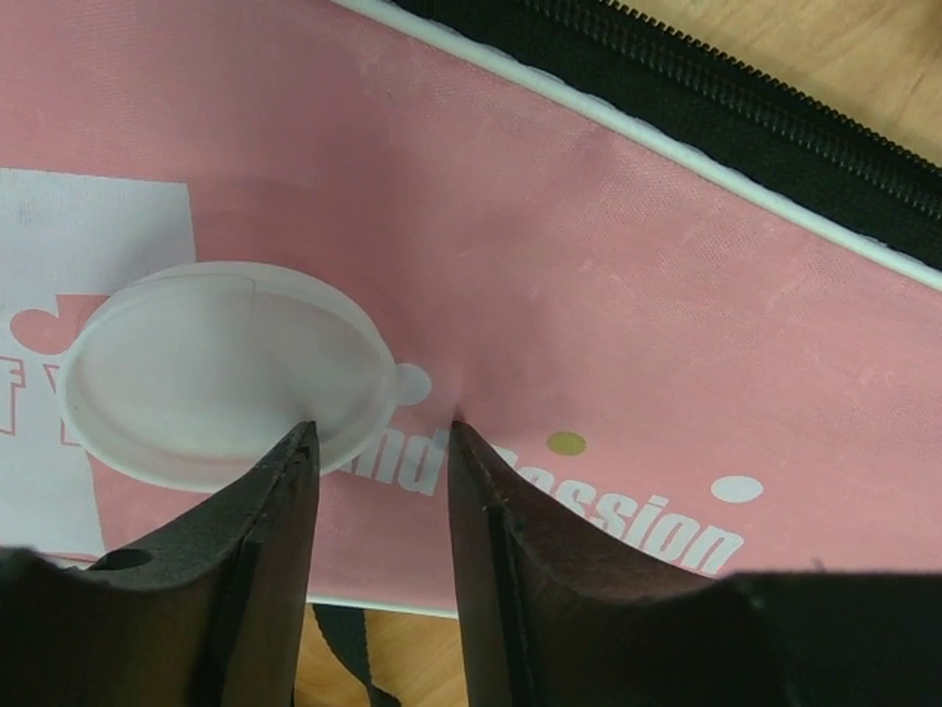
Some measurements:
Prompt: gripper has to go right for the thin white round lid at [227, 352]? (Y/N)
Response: N

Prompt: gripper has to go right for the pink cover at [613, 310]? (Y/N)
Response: Y

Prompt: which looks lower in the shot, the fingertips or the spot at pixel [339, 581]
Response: the spot at pixel [339, 581]

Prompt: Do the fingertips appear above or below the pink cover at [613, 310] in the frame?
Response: below

